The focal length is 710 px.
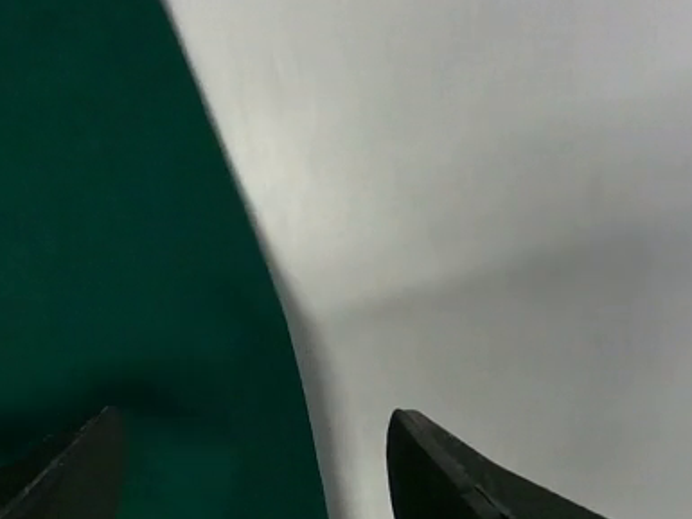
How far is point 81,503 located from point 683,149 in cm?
19.5

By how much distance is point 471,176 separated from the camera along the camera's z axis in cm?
22.8

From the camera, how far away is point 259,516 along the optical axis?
23.9cm

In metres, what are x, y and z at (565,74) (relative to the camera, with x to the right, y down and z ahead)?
(0.064, -0.054, 0.224)

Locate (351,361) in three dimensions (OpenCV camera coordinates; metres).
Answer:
(0.001, 0.034, 0.235)

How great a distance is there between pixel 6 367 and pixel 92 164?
0.080 m

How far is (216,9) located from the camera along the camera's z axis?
228mm

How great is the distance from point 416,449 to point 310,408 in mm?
123

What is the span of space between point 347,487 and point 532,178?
117mm

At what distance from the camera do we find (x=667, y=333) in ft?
0.750

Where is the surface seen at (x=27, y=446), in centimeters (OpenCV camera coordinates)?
(-11.6, 6.8, 24.2)

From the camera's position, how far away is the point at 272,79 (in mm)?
229

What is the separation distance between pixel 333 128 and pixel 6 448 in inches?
6.46

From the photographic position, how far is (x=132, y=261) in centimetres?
23.3

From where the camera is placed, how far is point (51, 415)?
0.786ft

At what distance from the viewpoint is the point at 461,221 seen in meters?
0.229

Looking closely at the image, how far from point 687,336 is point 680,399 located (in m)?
0.020

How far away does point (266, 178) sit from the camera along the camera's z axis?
0.759 feet
